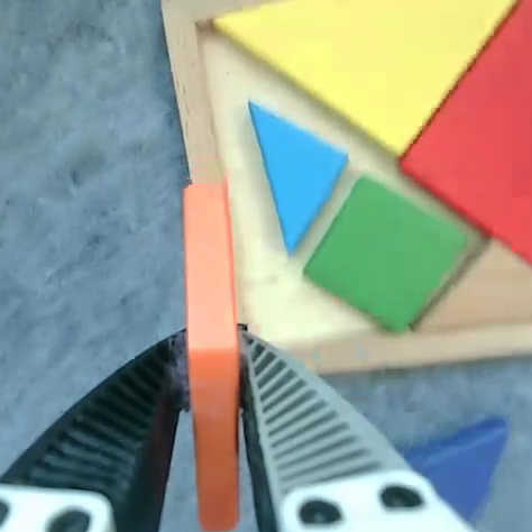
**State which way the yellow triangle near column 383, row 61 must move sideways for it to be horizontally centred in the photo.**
Left

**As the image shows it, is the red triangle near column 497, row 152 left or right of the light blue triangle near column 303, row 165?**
Right

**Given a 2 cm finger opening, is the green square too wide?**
Yes

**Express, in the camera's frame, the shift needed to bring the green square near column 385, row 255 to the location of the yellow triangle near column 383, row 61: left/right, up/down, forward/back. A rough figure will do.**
Left: 0 cm, up: 6 cm, back: 1 cm

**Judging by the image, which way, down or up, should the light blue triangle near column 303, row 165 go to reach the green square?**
Down

